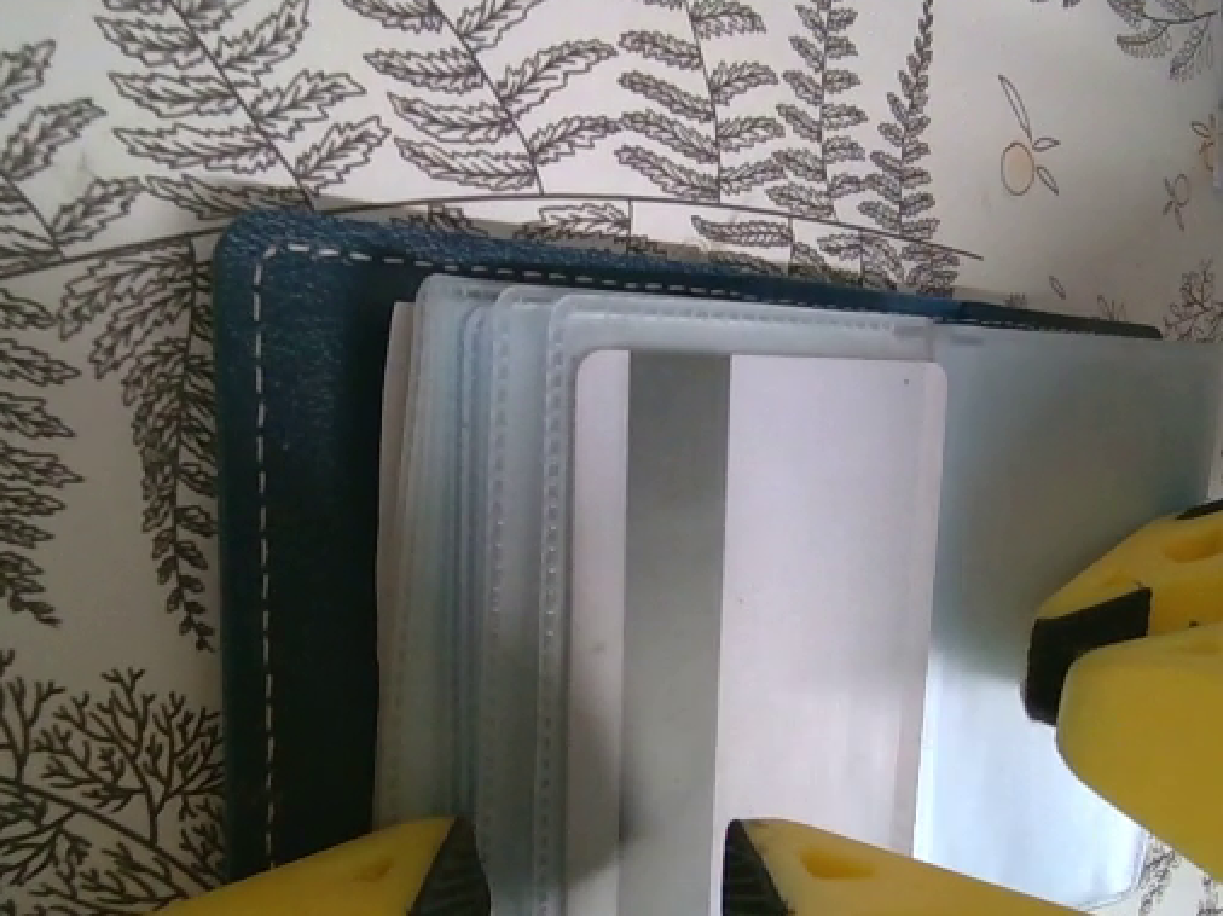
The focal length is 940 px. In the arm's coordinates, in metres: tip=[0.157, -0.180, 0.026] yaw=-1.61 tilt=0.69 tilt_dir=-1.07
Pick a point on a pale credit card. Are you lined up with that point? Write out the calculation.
Pale credit card: pixel (818, 661)
Where the gripper would land, going straight down: (582, 848)
Offset right in the picture ≈ 0.032 m
Offset up in the picture ≈ 0.014 m
Picture right, in the arm's axes = (cos(yaw), sin(yaw)) = (cos(-1.61), sin(-1.61)) = (-0.039, -0.999)
Picture up, in the arm's axes = (-sin(yaw), cos(yaw)) = (0.999, -0.039)
Move = offset right × picture right + offset up × picture up = 0.032 × (-0.039, -0.999) + 0.014 × (0.999, -0.039) = (0.013, -0.033) m
Target = tip + move = (0.157, -0.180) + (0.013, -0.033) = (0.170, -0.213) m
Length of the move = √(0.013² + (-0.033)²) = 0.035 m
Lined up (within 0.02 m)? 0.035 ≥ 0.02, so no
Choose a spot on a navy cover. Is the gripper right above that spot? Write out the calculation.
Navy cover: pixel (298, 540)
Where the gripper would land, going straight down: (582, 848)
Offset right in the picture ≈ -0.025 m
Offset up in the picture ≈ 0.033 m
Picture right, in the arm's axes = (cos(yaw), sin(yaw)) = (cos(-1.61), sin(-1.61)) = (-0.039, -0.999)
Picture up, in the arm's axes = (-sin(yaw), cos(yaw)) = (0.999, -0.039)
Move = offset right × picture right + offset up × picture up = -0.025 × (-0.039, -0.999) + 0.033 × (0.999, -0.039) = (0.034, 0.024) m
Target = tip + move = (0.157, -0.180) + (0.034, 0.024) = (0.191, -0.156) m
Length of the move = √(0.034² + 0.024²) = 0.042 m
Lined up (within 0.02 m)? 0.042 ≥ 0.02, so no
